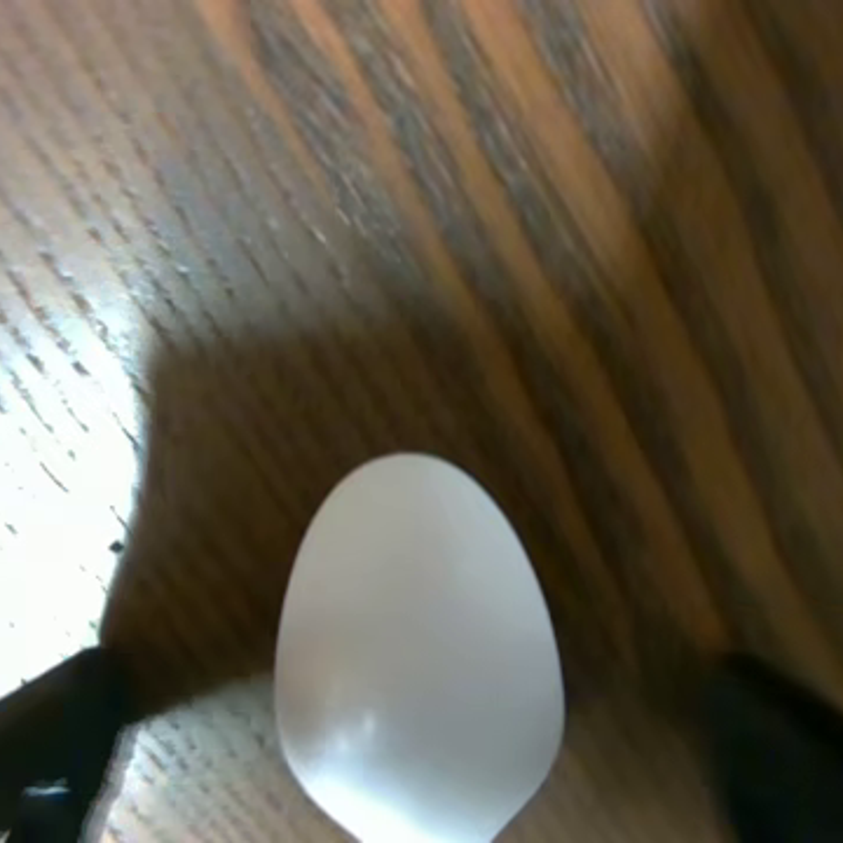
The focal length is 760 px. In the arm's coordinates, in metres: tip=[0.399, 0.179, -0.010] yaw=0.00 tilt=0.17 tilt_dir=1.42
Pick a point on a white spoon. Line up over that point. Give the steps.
White spoon: pixel (417, 668)
Where the gripper would land: (398, 692)
Offset right in the image ~ 0.002 m
Offset up in the image ~ 0.007 m
Image right, in the arm's axes = (cos(yaw), sin(yaw)) = (cos(0.00), sin(0.00)) = (1.000, 0.000)
Image up, in the arm's axes = (-sin(yaw), cos(yaw)) = (0.000, 1.000)
Move = offset right * image right + offset up * image up = 0.002 * (1.000, 0.000) + 0.007 * (0.000, 1.000) = (0.002, 0.007) m
Target = tip + move = (0.399, 0.179) + (0.002, 0.007) = (0.401, 0.186) m
Length of the move = sqrt(0.002**2 + 0.007**2) = 0.007 m
Lined up to begin with (within 0.02 m)? 0.007 < 0.02, so yes
